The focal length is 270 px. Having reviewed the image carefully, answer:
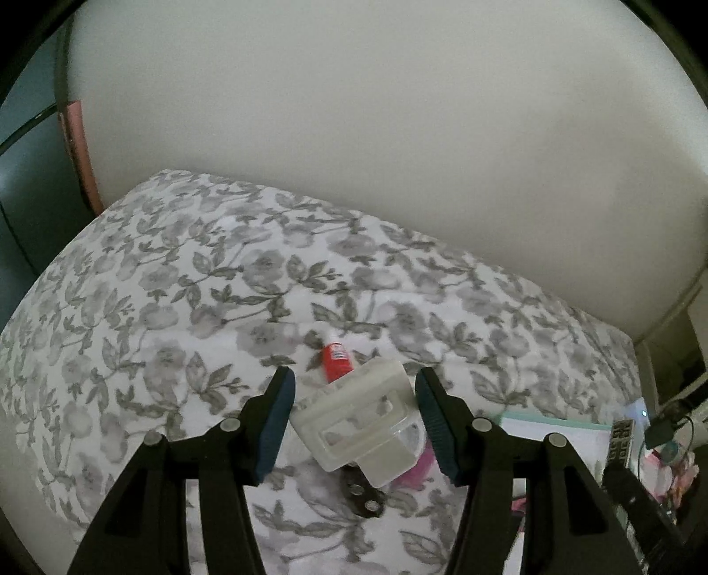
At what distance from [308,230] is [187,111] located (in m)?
0.479

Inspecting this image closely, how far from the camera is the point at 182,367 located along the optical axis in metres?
0.260

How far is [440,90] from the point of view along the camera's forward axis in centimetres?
30.5

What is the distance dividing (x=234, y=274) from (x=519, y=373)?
1.353 feet

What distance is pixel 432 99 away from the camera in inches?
12.57

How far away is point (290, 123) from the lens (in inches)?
16.53

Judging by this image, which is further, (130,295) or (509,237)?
(509,237)

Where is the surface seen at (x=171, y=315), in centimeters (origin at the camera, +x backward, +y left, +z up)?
(-30.0, 23.7, -1.5)

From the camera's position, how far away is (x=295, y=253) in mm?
391

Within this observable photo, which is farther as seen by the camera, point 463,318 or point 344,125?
point 344,125

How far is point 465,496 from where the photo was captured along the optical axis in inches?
8.30

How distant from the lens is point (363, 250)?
0.411m

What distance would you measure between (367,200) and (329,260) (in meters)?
0.173

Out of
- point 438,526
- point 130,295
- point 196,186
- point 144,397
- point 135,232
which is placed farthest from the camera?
point 196,186

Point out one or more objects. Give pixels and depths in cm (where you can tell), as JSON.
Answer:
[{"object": "clear plastic case", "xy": [361, 418]}, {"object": "red bottle", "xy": [336, 356], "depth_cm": 27.8}, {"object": "bedspread", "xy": [176, 309], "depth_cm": 30.6}]

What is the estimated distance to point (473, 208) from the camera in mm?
421

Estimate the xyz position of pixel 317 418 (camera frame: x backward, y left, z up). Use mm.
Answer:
(-100, 14, -45)

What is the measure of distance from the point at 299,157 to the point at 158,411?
48.0cm
